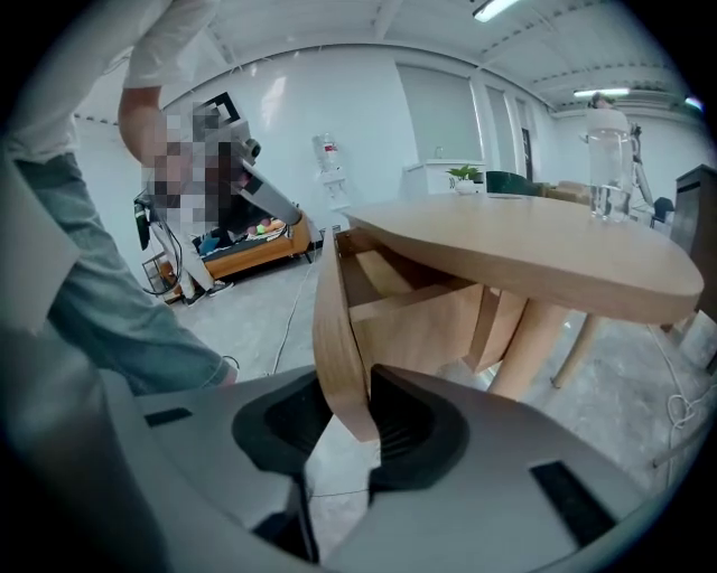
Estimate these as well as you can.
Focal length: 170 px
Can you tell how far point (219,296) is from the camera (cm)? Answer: 137.3 centimeters
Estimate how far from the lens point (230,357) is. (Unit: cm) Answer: 62.3 centimeters
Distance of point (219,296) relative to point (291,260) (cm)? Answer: 88.5 centimeters
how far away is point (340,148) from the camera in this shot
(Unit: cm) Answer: 169.4 centimeters
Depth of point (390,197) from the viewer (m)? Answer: 2.038 meters
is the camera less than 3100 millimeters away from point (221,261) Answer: Yes
